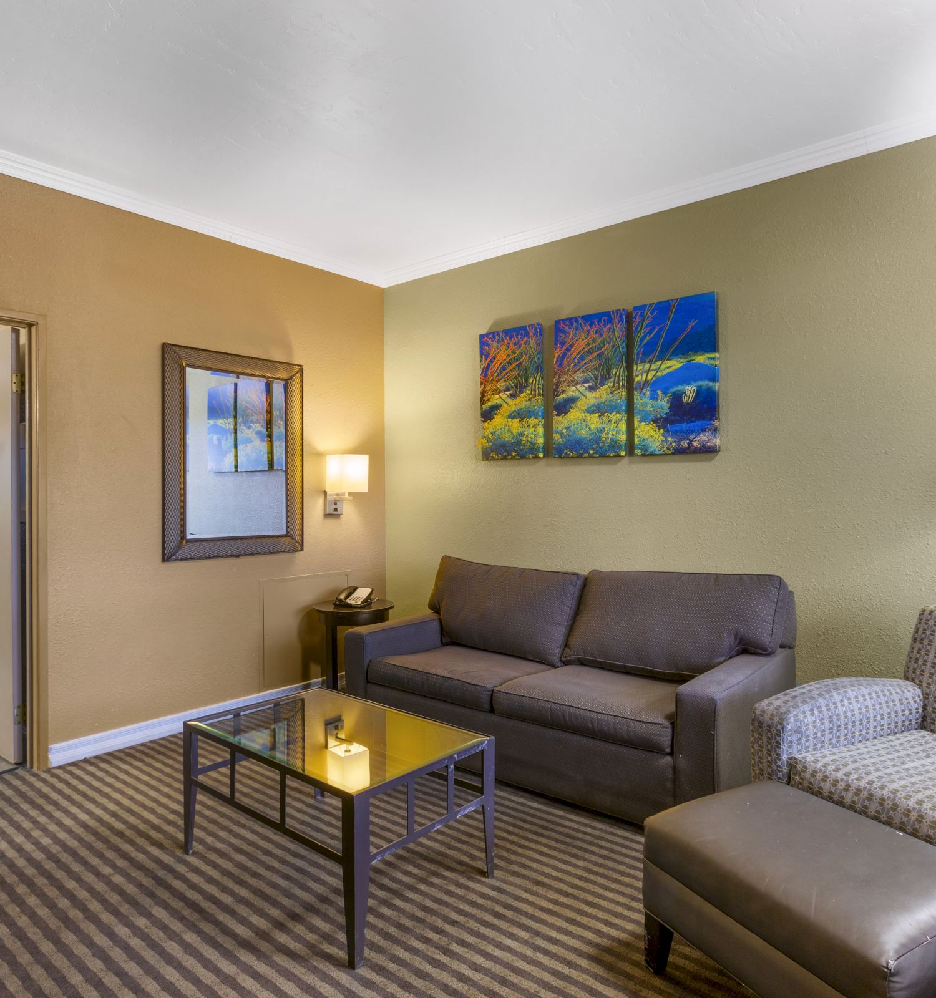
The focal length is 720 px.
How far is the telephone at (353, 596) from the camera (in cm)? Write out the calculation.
Edges: (336, 596), (373, 598)
Physical size across the view ≈ 21.5 cm
Size in pixels = sqrt((373 - 336)^2 + (598 - 596)^2) = 37 px
Distance = focal length * physical size / size in pixels = 720 * 21.5 / 37 = 418.4 cm
